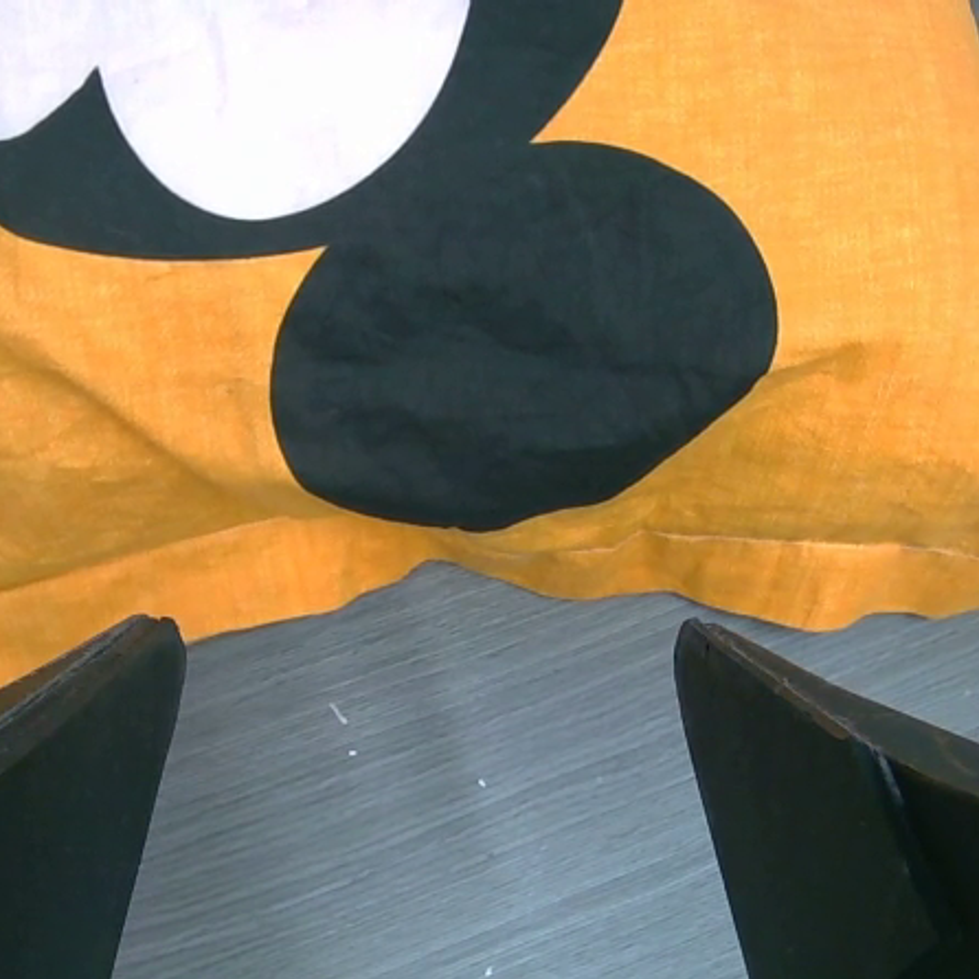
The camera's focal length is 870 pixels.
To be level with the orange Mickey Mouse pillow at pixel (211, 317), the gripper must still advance 136 millimeters.
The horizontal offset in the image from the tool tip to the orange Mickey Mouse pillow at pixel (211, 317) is 66 millimeters to the left.
